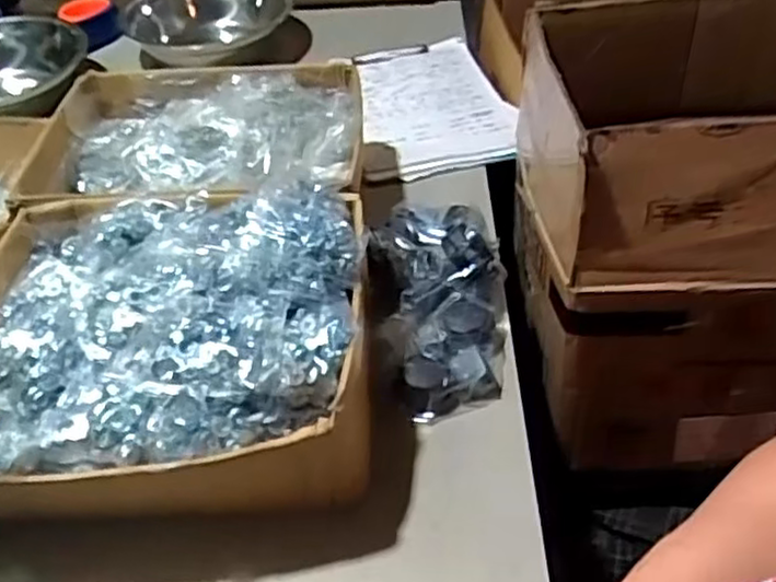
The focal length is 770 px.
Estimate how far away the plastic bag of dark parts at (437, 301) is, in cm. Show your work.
Opposite edges: (418, 205), (453, 414)
Physical span ~ 20.0 cm
Span in the image = sqrt((453 - 418)**2 + (414 - 205)**2) = 212 px
Depth = focal length * physical span / span in the image = 770 * 20.0 / 212 = 72.6 cm
